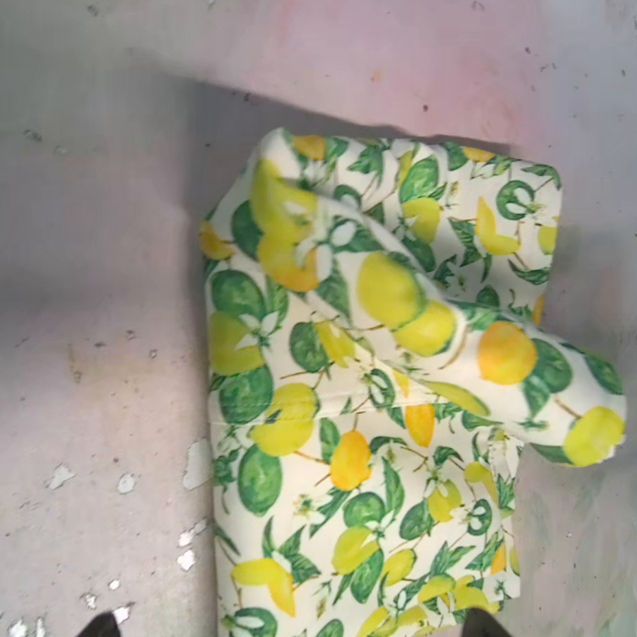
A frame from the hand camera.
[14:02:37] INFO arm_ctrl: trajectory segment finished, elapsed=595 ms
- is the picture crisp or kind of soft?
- kind of soft and a bit blurry
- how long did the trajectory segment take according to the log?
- 595 ms
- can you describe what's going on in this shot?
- a piece of white fabric printed with lemons and green leaves lies folded on a worn, pale surface with chipped paint. one part of the fabric is folded over and sticks out to the right. two dark tips, likely the gripper's, just peek in at the bottom edge.
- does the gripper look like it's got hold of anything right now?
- no, its dark tips are spread apart at the bottom edge and don't seem to be gripping anything.
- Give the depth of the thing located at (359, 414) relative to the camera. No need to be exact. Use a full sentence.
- The estimated depth of the thing located at (359, 414) from the camera is 0.20 metres.
